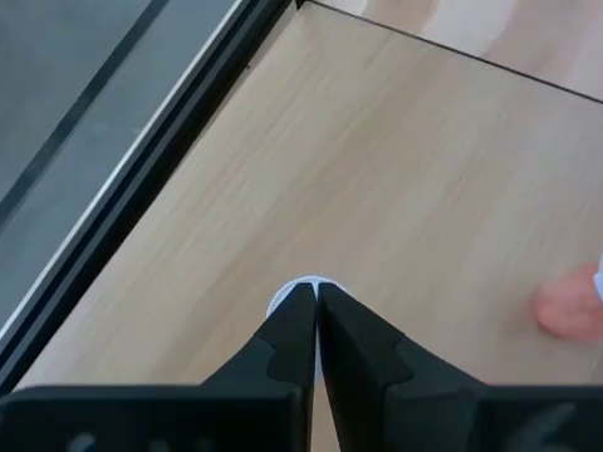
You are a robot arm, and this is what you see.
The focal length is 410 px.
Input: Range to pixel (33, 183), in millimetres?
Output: 1331
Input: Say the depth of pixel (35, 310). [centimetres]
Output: 22.9
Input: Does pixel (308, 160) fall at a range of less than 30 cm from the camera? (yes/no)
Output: Yes
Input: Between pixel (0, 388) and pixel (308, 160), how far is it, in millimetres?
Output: 213
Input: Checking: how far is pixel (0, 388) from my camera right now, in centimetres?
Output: 21.7
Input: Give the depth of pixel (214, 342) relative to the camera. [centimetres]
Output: 17.6
